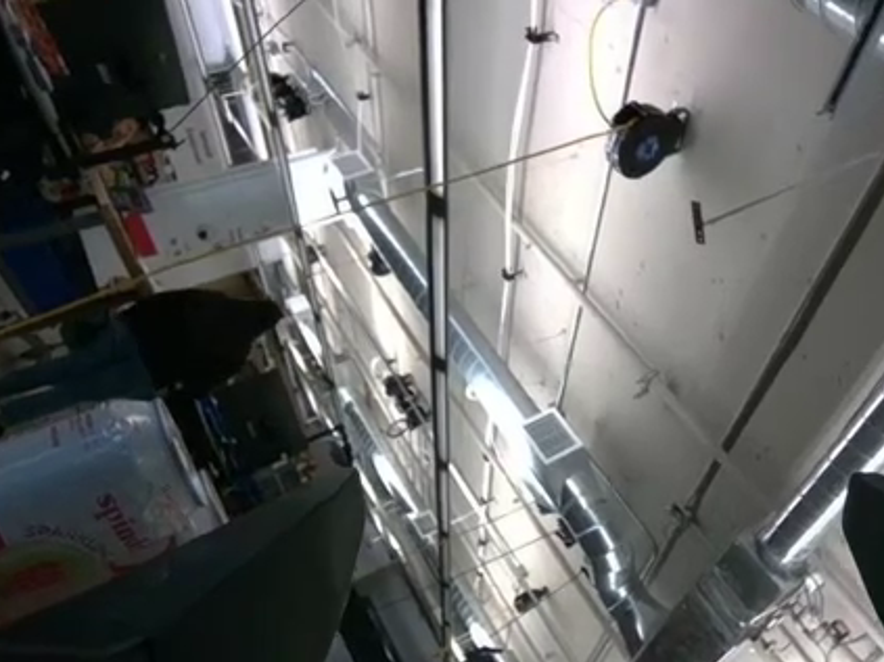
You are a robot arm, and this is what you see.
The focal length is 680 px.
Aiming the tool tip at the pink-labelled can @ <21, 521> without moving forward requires 17.6 cm to the left and 5.8 cm down.
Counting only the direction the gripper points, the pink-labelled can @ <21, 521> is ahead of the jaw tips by 8.7 cm.
